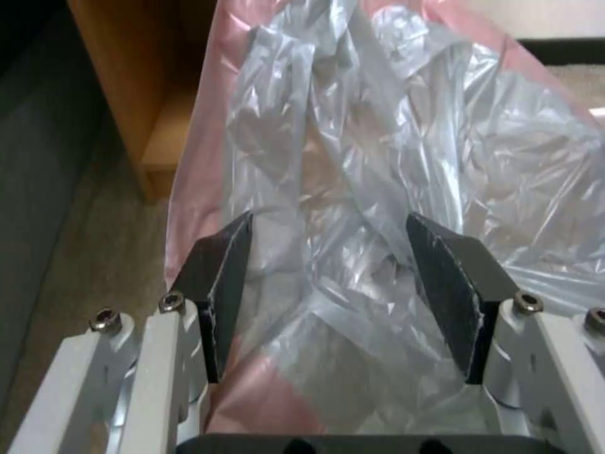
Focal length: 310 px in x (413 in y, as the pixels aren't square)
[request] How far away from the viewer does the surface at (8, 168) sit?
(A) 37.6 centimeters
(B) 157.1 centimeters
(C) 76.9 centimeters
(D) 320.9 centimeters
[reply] A
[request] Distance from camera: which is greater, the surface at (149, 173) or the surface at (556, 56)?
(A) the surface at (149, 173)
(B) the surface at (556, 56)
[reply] B
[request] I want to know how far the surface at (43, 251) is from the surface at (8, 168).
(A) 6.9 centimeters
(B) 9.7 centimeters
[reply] B
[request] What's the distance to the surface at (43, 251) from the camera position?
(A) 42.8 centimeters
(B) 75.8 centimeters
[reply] A
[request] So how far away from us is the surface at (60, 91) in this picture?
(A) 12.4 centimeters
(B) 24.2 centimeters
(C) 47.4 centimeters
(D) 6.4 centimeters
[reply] C
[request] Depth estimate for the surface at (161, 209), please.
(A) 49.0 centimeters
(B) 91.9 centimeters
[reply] A
